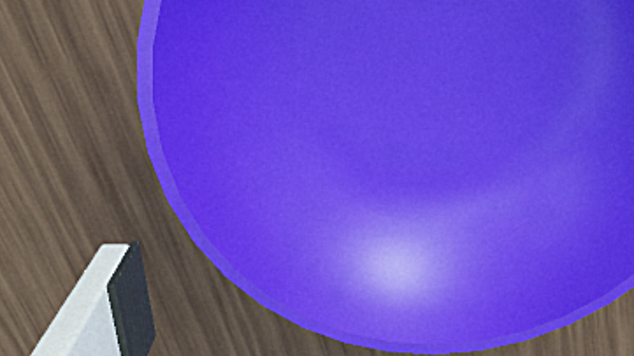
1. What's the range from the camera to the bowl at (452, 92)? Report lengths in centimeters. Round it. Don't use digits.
Eighteen centimetres.
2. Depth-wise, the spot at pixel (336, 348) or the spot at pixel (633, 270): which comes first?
The spot at pixel (633, 270).
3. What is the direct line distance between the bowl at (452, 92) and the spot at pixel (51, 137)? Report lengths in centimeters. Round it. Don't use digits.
Ten centimetres.
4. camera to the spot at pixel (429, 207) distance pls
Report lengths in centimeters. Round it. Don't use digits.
Nineteen centimetres.
